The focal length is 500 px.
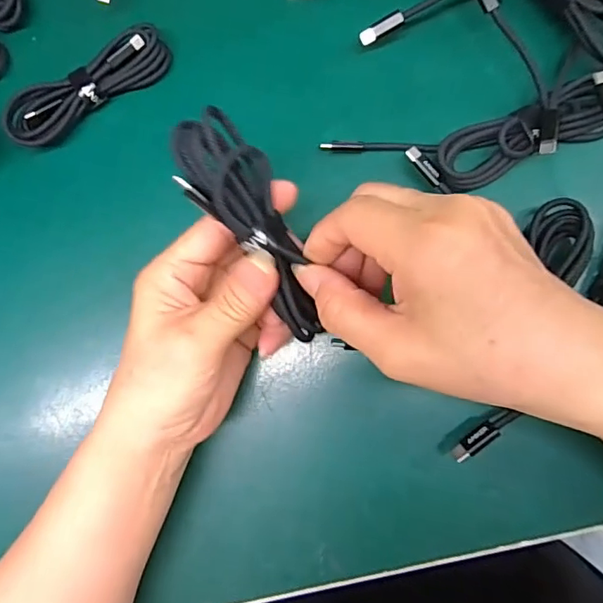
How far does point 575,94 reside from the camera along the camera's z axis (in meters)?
0.279

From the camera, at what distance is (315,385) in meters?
0.304

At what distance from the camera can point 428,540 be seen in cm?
29.4

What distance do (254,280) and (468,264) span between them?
0.283 ft

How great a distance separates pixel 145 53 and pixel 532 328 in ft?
0.896

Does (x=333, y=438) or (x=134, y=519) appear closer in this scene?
(x=134, y=519)

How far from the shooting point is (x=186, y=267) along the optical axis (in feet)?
0.745

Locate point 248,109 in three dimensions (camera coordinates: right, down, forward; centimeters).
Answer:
(-4.1, -14.6, 36.6)

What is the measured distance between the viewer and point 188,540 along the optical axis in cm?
30.4

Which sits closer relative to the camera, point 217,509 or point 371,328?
point 371,328

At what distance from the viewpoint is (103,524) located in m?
0.238

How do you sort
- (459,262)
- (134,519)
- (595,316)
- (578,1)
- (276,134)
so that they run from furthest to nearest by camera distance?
(276,134), (578,1), (134,519), (595,316), (459,262)

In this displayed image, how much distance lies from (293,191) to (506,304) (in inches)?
4.27

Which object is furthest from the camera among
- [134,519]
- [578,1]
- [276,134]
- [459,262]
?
[276,134]

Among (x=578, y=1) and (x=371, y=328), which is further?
(x=578, y=1)

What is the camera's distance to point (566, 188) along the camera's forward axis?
0.304 m

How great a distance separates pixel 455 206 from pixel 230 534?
228 millimetres

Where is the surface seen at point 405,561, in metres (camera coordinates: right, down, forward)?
(0.055, 0.140, 0.295)

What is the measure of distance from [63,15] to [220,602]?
0.392 m

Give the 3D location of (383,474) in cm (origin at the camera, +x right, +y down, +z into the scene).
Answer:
(4.5, 9.6, 30.1)

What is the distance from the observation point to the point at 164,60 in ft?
1.006

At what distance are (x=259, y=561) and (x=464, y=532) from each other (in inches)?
4.47

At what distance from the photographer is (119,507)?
0.240 meters
